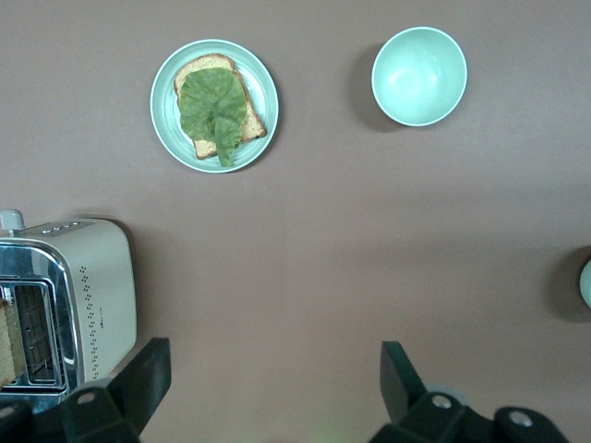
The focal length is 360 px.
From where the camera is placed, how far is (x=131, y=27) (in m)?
0.56

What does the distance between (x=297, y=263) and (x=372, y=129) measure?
0.833 ft

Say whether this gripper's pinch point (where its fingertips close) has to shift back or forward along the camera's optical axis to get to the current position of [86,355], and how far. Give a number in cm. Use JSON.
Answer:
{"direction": "forward", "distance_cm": 32.0}

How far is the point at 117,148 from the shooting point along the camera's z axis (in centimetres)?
59.0

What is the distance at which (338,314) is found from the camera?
63.2 cm

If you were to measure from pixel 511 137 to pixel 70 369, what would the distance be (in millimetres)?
734

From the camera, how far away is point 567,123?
22.19 inches

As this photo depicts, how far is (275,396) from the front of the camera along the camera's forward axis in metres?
0.67

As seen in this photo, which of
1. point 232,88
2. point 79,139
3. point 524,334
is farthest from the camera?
point 524,334

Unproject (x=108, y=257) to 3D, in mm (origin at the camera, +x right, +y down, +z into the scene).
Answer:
(-287, 49, 537)

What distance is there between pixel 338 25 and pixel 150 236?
1.512 feet

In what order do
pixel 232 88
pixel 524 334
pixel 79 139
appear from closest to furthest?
pixel 232 88, pixel 79 139, pixel 524 334

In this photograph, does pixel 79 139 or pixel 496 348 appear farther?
pixel 496 348

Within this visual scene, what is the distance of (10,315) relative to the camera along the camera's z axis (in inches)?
18.00

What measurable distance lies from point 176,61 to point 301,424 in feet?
2.20

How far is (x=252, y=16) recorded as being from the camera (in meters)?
0.55

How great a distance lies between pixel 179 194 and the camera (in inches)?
23.70

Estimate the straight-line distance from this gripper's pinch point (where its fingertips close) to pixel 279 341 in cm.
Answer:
50.4

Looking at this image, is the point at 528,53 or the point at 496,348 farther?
the point at 496,348

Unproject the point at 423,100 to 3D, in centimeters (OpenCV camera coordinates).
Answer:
(19.3, -19.4, 55.1)

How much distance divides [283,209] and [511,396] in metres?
0.54

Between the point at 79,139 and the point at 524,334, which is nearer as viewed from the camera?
the point at 79,139

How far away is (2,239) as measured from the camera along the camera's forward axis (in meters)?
0.44

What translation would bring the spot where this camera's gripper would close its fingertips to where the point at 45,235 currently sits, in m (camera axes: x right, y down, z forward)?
(-0.324, -0.049, 0.305)

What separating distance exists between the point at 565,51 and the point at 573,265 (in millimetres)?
346

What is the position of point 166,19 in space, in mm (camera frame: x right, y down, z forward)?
(-205, -320, 552)

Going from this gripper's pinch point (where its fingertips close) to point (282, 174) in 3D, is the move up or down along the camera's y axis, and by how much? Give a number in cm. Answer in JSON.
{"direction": "up", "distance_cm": 14.6}
